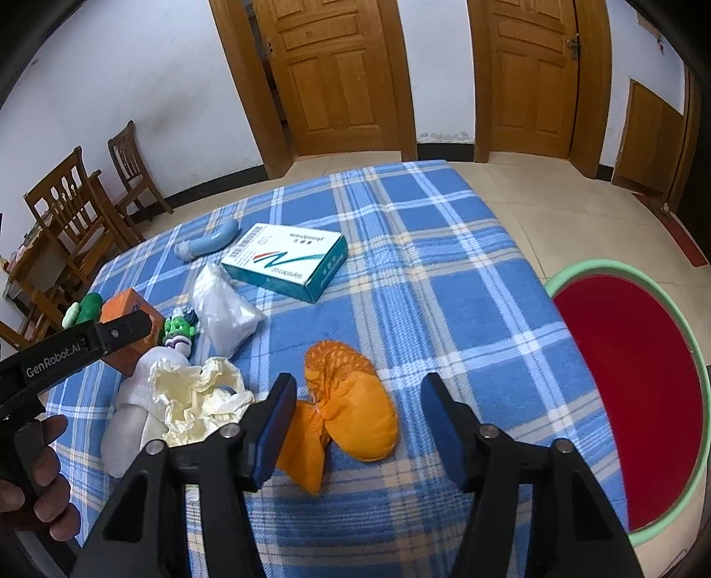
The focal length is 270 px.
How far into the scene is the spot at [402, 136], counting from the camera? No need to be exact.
134 centimeters

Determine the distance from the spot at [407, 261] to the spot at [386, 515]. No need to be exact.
15 centimeters

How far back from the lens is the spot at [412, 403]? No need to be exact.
12 centimeters

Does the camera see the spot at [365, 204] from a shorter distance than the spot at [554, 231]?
yep

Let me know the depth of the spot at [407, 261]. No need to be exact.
18 centimeters

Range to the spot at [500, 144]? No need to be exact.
141 centimeters

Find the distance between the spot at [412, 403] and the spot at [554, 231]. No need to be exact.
124 centimeters

